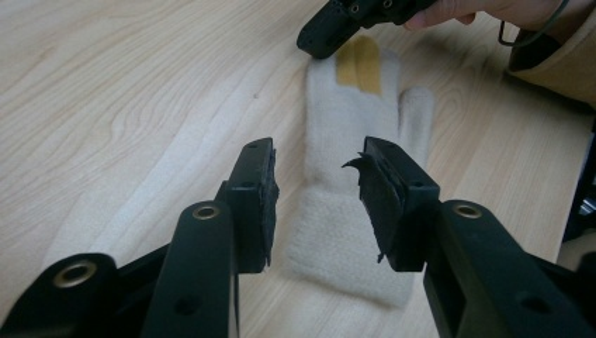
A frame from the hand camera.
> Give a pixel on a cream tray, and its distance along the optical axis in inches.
I can't tell, because I don't see any cream tray.
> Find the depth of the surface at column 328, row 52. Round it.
Roughly 9 in from the viewpoint.
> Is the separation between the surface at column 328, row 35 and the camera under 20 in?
Yes.
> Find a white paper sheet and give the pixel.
I can't tell, because I don't see any white paper sheet.
